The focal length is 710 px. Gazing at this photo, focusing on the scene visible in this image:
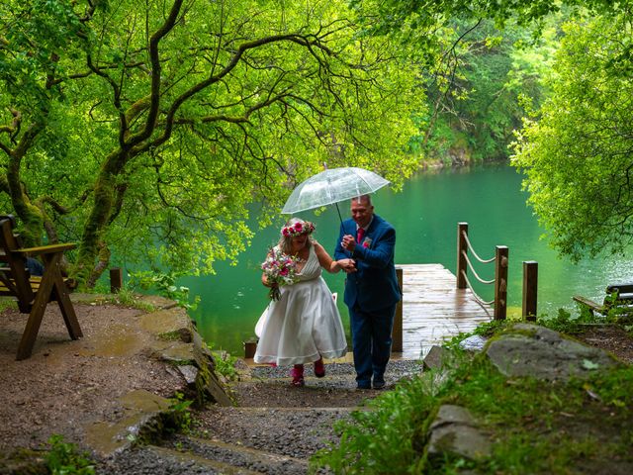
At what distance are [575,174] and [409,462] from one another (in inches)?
414

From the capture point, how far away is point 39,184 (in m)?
11.8

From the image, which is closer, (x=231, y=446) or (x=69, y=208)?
(x=231, y=446)

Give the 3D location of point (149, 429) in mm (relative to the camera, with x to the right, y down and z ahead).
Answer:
(-973, 1124, 4148)

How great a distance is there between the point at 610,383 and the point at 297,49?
9.47 meters

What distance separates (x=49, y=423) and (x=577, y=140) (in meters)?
10.5

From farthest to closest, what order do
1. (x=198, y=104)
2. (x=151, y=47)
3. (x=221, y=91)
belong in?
1. (x=221, y=91)
2. (x=198, y=104)
3. (x=151, y=47)

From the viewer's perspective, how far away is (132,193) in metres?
11.0

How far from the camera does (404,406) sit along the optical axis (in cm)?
326

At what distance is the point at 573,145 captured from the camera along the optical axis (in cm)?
1230

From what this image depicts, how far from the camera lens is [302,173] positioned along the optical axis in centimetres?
1391

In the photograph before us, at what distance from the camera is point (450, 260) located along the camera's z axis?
24953 mm

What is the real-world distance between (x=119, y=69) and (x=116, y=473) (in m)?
7.09

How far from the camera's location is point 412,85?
41.4 feet

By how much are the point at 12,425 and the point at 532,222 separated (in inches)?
1147

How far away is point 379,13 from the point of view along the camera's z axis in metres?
7.45

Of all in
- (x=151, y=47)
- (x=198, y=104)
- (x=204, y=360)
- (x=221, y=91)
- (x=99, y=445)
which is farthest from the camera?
(x=221, y=91)

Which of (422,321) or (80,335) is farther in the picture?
(422,321)

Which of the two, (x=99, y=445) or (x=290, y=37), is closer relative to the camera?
(x=99, y=445)

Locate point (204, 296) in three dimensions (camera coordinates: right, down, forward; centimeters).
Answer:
(-351, 184, 2220)

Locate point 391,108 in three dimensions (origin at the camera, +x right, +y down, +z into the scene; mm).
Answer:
(1293, -2235, 12297)

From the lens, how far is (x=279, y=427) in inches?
187

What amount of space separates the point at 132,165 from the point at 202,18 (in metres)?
2.32
